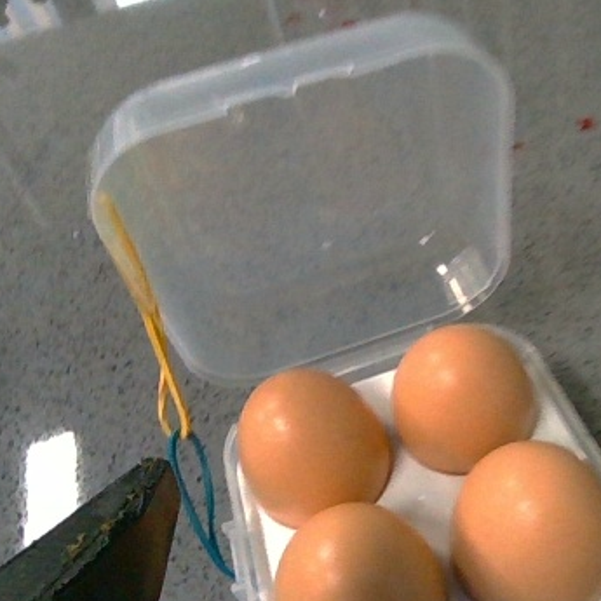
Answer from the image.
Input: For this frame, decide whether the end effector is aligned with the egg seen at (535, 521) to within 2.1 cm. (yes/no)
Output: No
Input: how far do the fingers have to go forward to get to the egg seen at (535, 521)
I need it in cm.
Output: About 3.7 cm
